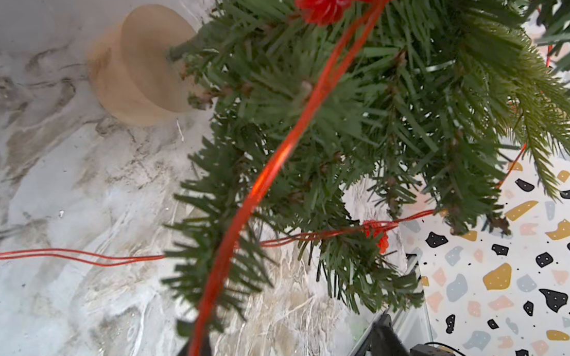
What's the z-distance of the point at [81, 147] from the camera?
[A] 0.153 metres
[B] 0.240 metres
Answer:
[B] 0.240 metres
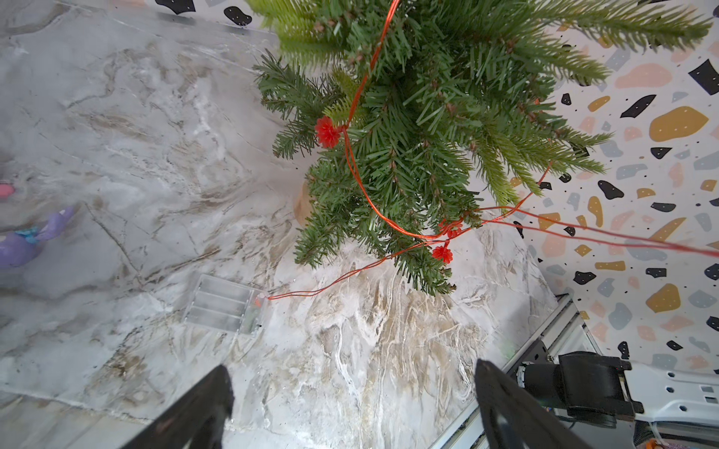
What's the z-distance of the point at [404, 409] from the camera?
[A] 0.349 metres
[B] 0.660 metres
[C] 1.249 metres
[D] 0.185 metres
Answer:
[A] 0.349 metres
